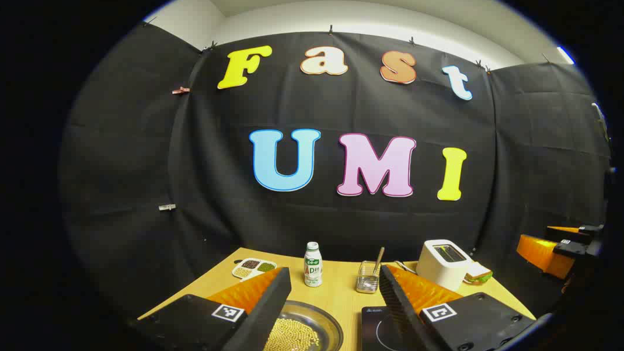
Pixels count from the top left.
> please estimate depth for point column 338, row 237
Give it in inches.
Roughly 33.1 in.
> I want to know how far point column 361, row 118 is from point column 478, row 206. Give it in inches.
Looks like 32.9 in.
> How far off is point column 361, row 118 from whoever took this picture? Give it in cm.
80.3 cm.
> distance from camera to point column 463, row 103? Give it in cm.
That's 69.3 cm.
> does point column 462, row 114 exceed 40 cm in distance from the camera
Yes.
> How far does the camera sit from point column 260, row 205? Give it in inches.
Maybe 34.4 in.
